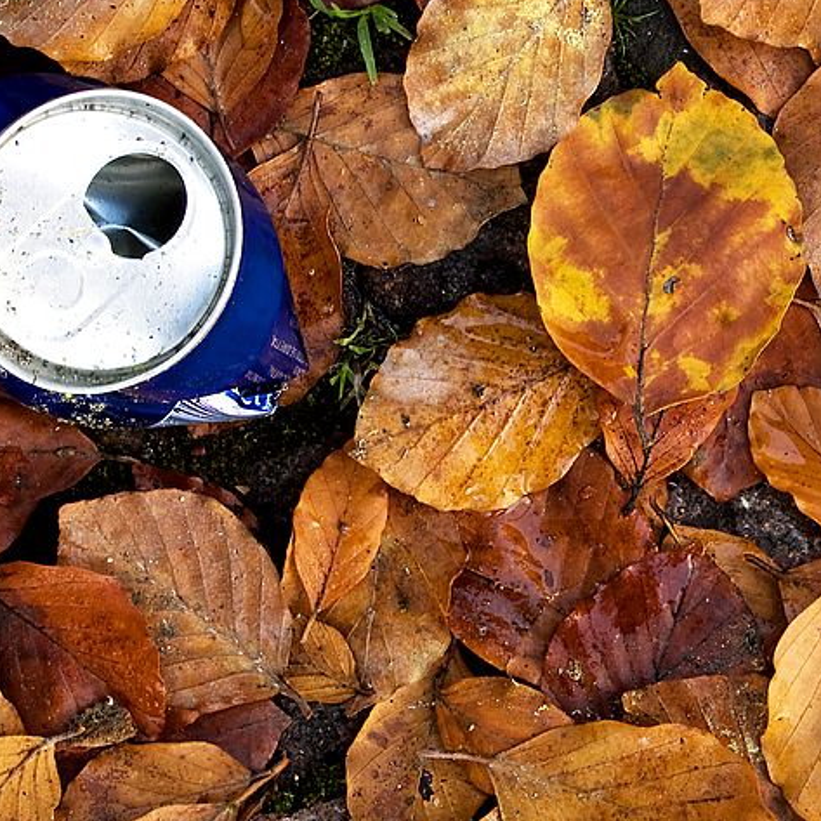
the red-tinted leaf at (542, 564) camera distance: 0.477 meters.
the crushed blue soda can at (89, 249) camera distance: 0.411 meters.
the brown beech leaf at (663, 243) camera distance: 0.455 meters.
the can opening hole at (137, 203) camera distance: 0.422 meters.
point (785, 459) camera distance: 0.480 meters.
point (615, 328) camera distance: 0.457 meters.
